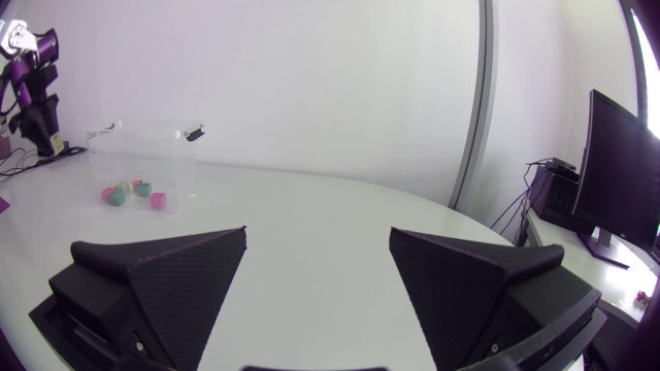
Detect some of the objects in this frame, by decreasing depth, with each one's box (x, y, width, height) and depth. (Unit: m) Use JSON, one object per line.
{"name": "pink cube", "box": [150, 193, 16, 16], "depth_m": 0.402}
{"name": "teal cube", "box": [136, 182, 16, 15], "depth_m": 0.386}
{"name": "clear plastic bin", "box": [87, 121, 116, 91], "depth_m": 0.369}

